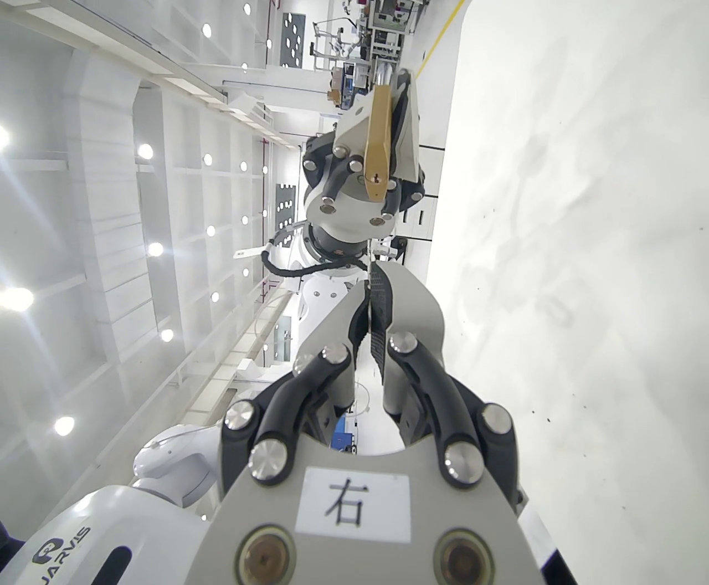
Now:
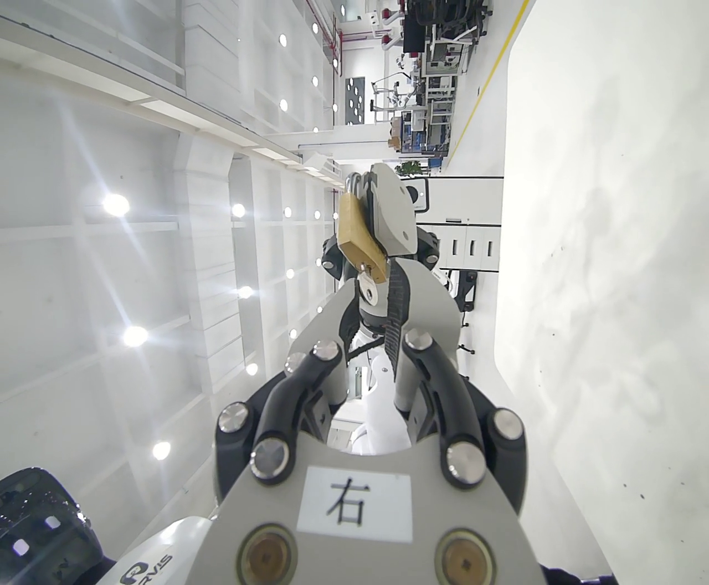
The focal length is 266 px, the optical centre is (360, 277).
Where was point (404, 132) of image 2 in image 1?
[345, 86]
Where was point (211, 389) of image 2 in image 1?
[118, 357]
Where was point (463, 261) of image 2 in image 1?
[395, 227]
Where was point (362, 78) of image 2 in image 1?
[302, 16]
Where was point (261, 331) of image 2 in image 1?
[177, 293]
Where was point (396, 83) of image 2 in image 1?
[340, 29]
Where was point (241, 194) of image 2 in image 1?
[149, 132]
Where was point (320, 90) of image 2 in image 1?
[252, 21]
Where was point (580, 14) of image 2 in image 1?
out of view
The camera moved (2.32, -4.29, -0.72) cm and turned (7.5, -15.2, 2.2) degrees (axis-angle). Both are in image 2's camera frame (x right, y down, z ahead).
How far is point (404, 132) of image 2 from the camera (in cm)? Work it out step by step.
Match in image 1: (345, 86)
Lens distortion: small
Without the rotation = (345, 86) rotated by (-7.5, 15.2, -2.2) degrees = (409, 131)
Parallax in x = 409 - 404 = 5 px, too small to triangulate
Depth ≈ 631.4 cm
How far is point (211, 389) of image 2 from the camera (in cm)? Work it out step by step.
Match in image 1: (118, 357)
Lens distortion: too large to triangulate
Depth ≈ 433.4 cm
